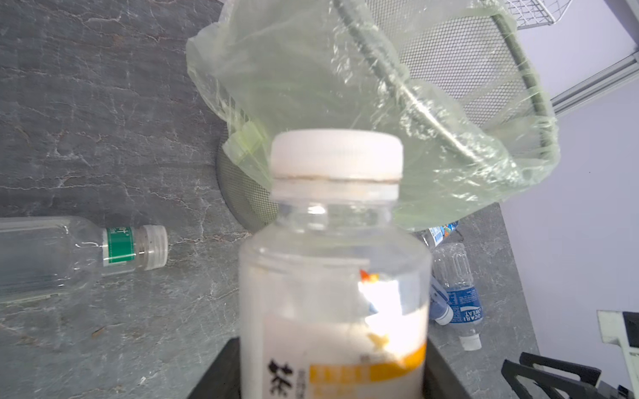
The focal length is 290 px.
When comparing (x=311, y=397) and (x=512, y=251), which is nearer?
(x=311, y=397)

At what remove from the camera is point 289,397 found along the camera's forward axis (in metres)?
0.06

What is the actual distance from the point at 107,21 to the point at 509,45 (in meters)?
0.47

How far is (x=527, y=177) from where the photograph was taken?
0.17m

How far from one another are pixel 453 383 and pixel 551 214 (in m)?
0.83

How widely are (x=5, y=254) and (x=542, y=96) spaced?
1.594 feet

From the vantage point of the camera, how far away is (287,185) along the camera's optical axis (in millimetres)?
74

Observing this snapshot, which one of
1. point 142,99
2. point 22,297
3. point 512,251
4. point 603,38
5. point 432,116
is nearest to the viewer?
point 432,116

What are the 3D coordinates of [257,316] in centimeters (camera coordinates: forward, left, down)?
(6.9, 1.4, 2.6)

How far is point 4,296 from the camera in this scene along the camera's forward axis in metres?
0.24

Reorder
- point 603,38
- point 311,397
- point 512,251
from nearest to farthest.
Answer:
point 311,397 < point 603,38 < point 512,251

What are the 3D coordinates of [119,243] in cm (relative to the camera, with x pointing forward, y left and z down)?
(26.0, 17.9, 3.6)

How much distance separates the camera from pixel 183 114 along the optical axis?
37.6 cm

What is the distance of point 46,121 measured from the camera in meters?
0.29

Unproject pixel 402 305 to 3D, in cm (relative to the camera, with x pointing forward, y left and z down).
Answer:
(6.7, -1.9, 2.3)

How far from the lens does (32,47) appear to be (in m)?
0.31

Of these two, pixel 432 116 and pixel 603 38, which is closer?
pixel 432 116

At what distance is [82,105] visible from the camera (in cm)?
31.7

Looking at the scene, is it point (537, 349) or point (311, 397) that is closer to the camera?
point (311, 397)

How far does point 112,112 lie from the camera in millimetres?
331

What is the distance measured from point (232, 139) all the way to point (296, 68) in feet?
0.34

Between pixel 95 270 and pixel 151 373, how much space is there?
0.10 meters

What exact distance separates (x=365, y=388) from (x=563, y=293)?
0.82 metres
